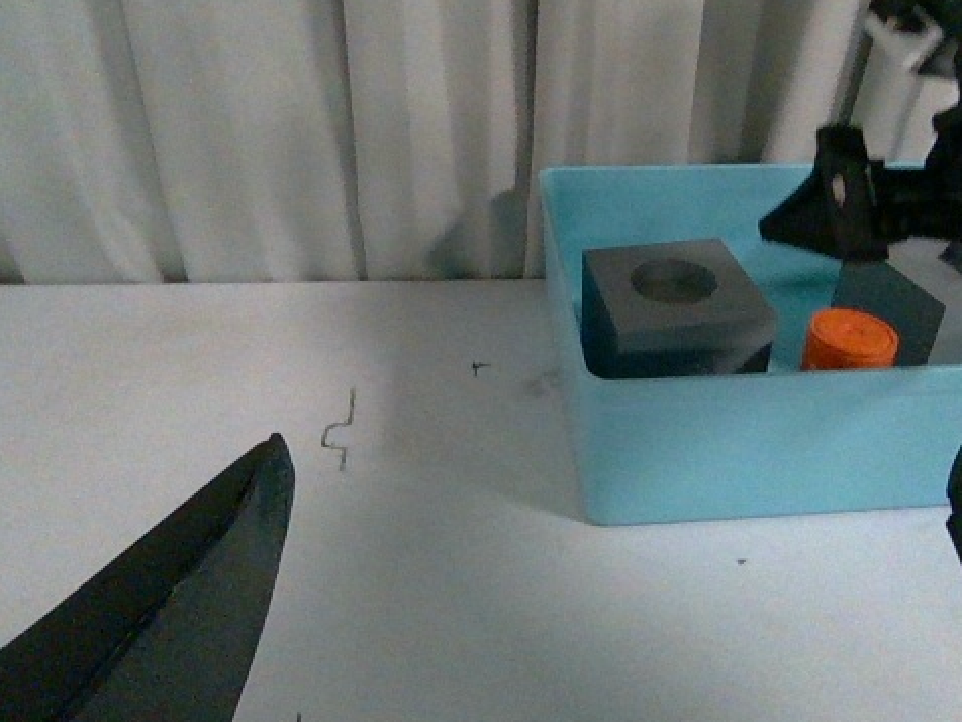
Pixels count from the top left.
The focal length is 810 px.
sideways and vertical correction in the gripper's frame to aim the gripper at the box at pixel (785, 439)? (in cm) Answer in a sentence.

It's 11.5 centimetres to the right and 19.4 centimetres down in the gripper's frame.

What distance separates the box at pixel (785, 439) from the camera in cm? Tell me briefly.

Maybe 39.2 centimetres.

